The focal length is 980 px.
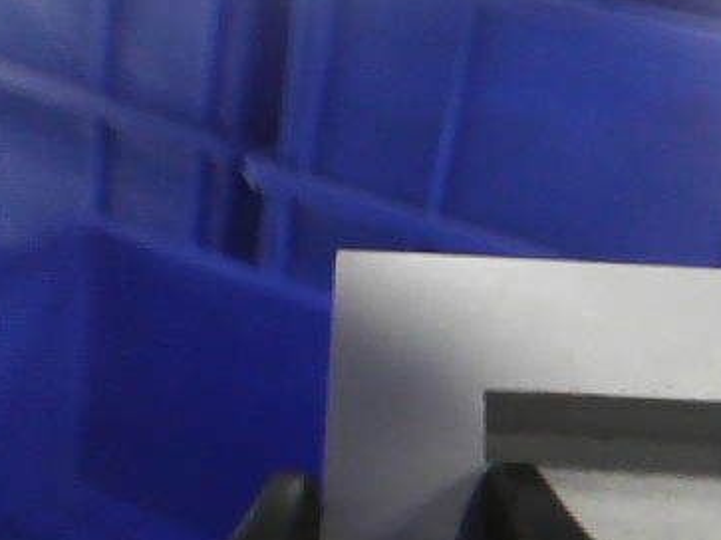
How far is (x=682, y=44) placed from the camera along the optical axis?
543 mm

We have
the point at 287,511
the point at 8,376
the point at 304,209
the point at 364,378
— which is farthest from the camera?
the point at 304,209

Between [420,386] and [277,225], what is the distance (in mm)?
600

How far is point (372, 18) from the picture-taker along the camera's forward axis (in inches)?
24.61

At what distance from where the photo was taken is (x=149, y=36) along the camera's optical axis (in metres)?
0.738

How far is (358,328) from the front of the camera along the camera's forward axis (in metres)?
0.131

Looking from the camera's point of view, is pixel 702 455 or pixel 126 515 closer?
pixel 702 455

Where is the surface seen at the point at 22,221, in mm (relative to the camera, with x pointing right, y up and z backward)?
(-295, 42, -876)

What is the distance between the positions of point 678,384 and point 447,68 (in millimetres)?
511

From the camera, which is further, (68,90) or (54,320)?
(68,90)

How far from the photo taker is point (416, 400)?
12.1cm

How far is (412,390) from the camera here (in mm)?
122

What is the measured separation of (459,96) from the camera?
61.3cm

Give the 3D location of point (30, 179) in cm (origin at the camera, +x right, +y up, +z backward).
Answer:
(-28.5, 7.8, -86.8)

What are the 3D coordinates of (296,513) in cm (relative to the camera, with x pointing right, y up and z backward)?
(-0.7, -2.6, -10.3)

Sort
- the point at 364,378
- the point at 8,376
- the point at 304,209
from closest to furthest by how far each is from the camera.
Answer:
the point at 364,378
the point at 8,376
the point at 304,209

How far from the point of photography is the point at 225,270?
527 mm

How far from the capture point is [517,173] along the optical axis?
2.013 feet

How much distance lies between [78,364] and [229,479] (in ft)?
0.356

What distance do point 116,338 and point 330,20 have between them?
24.4 cm

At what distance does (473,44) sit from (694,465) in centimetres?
50.0

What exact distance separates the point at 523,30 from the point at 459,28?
4.0 centimetres

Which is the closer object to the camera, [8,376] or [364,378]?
[364,378]
